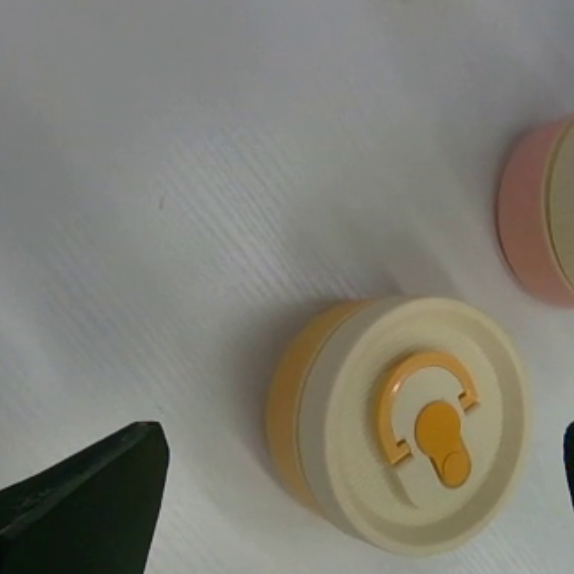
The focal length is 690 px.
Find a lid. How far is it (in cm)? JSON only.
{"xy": [413, 433], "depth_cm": 29.9}
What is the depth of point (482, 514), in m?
0.321
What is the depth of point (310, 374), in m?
0.289
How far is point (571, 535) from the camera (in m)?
0.449
